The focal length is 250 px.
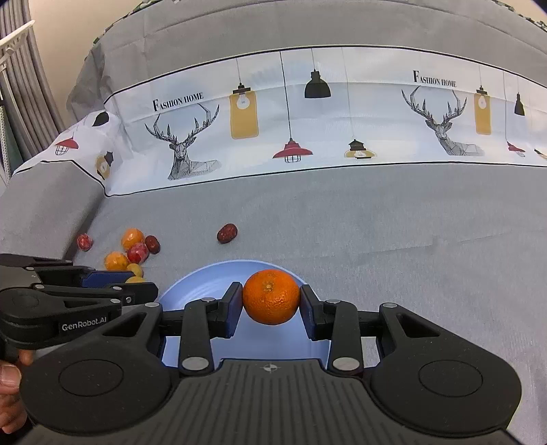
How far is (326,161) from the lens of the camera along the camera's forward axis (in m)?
0.482

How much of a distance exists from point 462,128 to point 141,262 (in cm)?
76.0

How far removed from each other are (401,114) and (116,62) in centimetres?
71.7

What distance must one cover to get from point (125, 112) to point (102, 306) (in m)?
0.602

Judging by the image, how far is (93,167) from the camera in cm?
46.6

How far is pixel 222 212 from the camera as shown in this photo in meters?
0.421

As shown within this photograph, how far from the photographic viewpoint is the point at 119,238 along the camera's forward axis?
41.2 cm

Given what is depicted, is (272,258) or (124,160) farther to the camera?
(124,160)

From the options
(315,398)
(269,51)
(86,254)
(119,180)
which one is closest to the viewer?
(315,398)

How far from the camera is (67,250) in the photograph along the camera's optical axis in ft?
1.209

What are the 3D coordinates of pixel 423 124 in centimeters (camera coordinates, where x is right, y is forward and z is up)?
(36.1, 49.3, 24.9)

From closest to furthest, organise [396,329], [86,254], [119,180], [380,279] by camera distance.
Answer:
[396,329], [380,279], [86,254], [119,180]

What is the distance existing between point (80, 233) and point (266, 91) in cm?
50.5

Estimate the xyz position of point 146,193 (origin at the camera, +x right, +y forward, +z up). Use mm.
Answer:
(-271, 508, 79)

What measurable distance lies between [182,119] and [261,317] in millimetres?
569

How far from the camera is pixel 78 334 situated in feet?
0.351

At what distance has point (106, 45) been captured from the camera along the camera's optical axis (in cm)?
44.4

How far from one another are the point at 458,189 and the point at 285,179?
1.070 ft

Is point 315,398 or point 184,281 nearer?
point 315,398

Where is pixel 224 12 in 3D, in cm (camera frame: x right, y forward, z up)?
(-10.5, 41.5, 48.8)

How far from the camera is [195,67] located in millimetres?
487

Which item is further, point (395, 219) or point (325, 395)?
point (395, 219)

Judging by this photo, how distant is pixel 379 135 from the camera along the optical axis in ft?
1.664
